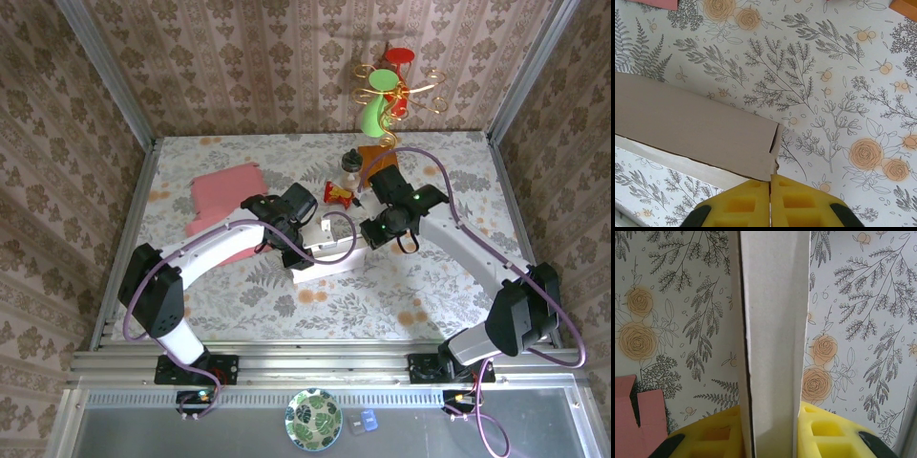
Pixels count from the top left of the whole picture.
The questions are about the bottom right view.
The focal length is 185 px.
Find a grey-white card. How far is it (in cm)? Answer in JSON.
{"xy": [775, 325], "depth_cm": 6.1}
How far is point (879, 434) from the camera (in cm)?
21.1
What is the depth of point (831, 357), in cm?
20.0
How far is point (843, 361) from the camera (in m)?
0.20
